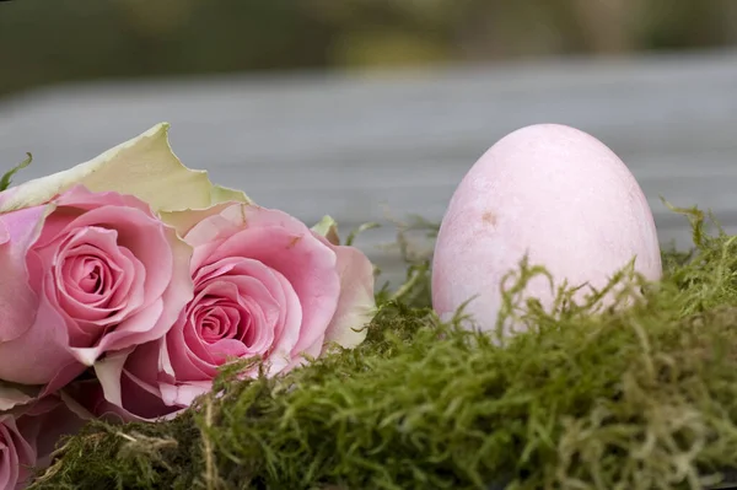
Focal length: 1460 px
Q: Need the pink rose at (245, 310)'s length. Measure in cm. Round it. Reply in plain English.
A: In the real world, the longest dimension of the pink rose at (245, 310) is about 6 cm.
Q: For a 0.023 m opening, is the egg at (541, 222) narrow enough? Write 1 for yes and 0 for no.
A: 0
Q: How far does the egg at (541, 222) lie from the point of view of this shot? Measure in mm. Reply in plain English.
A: In this image, the depth of the egg at (541, 222) is roughly 276 mm.
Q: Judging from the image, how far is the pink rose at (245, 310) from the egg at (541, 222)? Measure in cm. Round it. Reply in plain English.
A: The distance of the pink rose at (245, 310) from the egg at (541, 222) is about 6 cm.
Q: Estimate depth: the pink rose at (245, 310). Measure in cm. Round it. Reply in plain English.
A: The pink rose at (245, 310) sits 29 cm from the camera.
